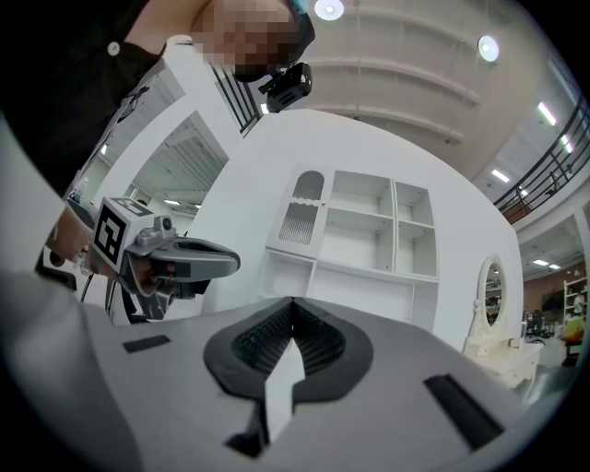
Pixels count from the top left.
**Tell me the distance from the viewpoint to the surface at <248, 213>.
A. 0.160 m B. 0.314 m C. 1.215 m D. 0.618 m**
C

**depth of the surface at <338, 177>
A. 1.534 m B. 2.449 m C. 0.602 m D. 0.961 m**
D

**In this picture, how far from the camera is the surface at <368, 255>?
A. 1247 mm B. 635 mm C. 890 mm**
C

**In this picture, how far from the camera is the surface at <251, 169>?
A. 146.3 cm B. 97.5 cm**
A

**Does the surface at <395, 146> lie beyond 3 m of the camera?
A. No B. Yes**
A

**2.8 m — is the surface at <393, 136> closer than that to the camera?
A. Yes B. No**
A

